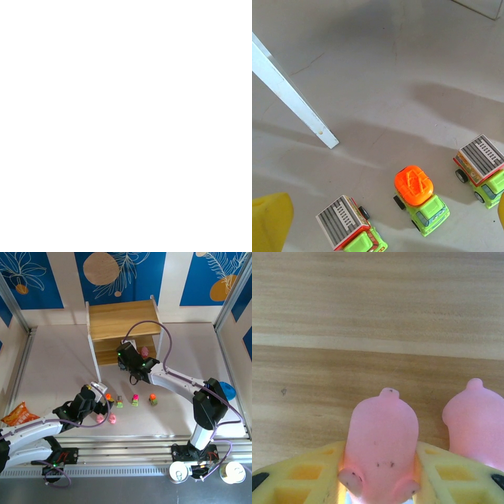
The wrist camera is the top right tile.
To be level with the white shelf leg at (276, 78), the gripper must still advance 0.063 meters.
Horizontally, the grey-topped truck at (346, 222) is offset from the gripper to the left.
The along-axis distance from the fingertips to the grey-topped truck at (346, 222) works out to 0.034 meters.
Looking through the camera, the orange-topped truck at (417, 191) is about 0.154 meters away.
